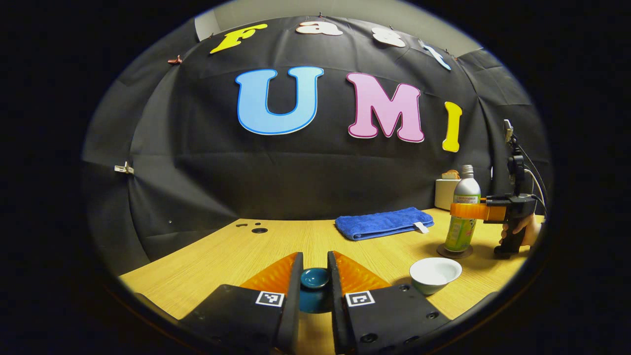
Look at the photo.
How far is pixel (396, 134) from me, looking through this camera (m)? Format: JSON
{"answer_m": 0.560}
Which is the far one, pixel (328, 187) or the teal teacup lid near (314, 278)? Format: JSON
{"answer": "pixel (328, 187)"}
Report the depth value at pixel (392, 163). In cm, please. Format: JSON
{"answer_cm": 59.4}
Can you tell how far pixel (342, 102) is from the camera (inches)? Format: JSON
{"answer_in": 20.3}
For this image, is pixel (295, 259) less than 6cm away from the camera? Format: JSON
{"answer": false}
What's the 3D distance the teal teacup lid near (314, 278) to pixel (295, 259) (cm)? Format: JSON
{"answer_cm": 2.8}
